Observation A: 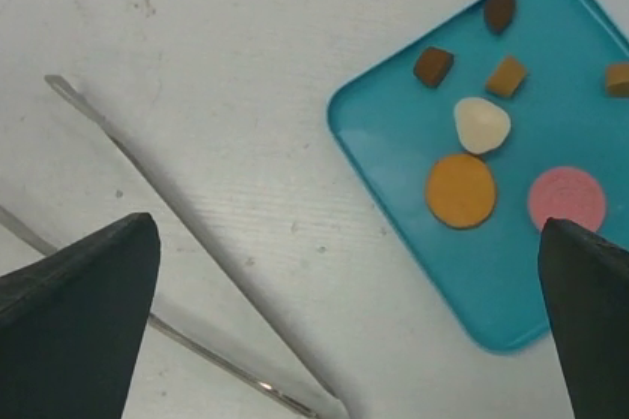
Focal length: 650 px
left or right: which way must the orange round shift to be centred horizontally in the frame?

left

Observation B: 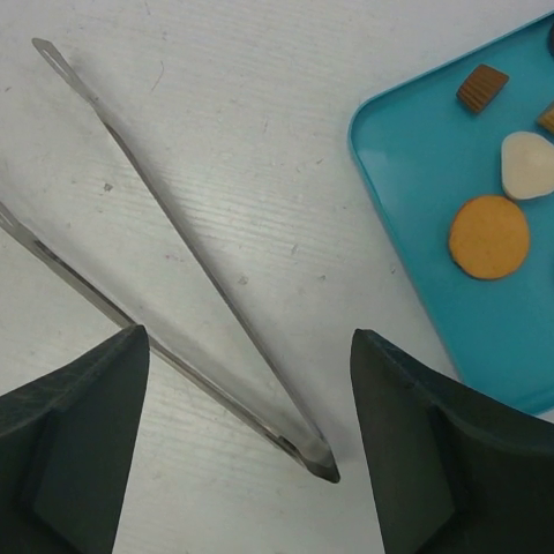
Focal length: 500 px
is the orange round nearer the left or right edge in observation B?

right

